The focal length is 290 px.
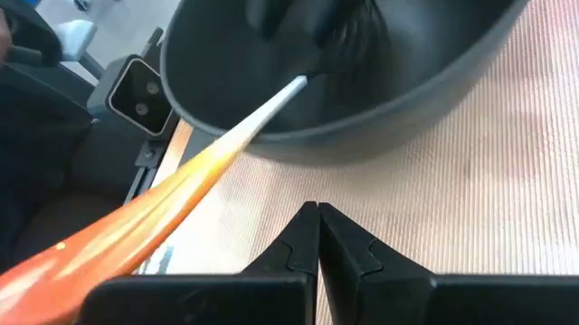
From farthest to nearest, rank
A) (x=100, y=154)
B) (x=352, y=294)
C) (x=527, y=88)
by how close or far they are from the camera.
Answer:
(x=100, y=154), (x=527, y=88), (x=352, y=294)

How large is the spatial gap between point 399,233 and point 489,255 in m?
0.03

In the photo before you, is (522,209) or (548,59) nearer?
(522,209)

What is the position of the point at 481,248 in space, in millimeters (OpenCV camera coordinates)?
(76, 33, 115)

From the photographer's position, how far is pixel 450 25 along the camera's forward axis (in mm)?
142

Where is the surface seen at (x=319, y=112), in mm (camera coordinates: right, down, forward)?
(16, -30, 163)

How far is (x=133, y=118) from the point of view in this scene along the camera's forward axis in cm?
19.9

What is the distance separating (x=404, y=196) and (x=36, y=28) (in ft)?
2.17

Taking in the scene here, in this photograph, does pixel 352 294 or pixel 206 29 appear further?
pixel 206 29

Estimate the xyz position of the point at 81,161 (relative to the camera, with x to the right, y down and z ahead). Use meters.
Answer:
(-0.428, -0.010, 0.591)

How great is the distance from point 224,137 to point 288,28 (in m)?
0.11

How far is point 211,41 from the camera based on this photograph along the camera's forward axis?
160 millimetres

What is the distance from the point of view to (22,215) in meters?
0.55

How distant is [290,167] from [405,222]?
2.71 inches

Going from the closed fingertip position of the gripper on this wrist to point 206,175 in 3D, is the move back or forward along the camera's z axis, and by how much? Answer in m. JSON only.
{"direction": "back", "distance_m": 0.027}

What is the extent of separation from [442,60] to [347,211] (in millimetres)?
89

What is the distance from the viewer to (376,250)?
0.07 m

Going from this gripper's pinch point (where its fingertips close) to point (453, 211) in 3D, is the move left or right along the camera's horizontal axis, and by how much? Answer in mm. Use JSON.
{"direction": "right", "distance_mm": 60}

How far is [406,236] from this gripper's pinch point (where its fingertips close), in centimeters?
4.7

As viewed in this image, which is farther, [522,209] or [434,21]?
[434,21]

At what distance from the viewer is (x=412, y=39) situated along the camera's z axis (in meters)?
0.16

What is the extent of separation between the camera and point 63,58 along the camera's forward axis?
53.5cm

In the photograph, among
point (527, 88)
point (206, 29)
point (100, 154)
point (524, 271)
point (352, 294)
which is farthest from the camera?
point (100, 154)

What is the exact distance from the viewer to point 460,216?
0.12m

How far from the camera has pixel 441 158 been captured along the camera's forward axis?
137mm

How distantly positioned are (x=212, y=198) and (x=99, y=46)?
105.16 inches

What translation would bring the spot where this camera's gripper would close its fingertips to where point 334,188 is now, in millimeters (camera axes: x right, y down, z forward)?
(12, -7, 44)
